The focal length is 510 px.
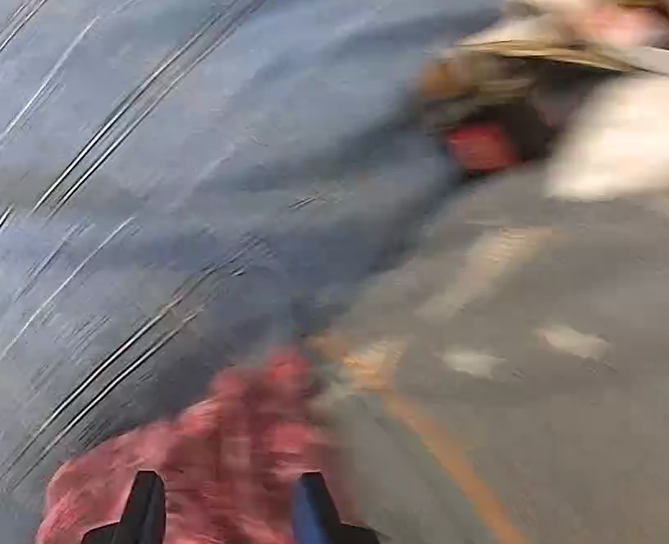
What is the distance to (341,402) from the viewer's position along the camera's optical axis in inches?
10.51

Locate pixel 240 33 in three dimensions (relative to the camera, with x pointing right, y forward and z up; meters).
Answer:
(-0.063, 0.359, 0.188)

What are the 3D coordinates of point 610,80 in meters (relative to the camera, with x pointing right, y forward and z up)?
(0.172, 0.256, 0.118)

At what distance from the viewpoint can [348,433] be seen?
0.247m

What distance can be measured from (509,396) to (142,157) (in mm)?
287

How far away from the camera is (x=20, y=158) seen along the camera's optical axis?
1.143 ft

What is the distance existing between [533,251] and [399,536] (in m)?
0.147

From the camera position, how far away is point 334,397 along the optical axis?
273 mm

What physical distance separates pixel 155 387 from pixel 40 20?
1.171 feet

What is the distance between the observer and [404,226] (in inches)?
13.57

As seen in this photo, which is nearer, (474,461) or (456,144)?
(474,461)

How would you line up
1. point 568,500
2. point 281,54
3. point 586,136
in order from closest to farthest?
point 568,500
point 586,136
point 281,54

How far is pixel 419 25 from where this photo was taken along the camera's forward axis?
1.154ft

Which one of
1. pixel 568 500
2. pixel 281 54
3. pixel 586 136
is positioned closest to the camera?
pixel 568 500

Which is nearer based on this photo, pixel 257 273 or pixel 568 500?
pixel 568 500

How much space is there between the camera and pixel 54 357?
336 mm

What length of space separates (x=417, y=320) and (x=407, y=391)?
0.044m

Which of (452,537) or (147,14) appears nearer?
(452,537)

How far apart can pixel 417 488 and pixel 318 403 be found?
0.299 ft

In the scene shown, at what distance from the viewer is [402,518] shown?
0.193m

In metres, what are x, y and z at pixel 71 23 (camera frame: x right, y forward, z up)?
(-0.220, 0.375, 0.238)

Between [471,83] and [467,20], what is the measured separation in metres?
0.088

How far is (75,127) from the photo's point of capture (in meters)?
0.352
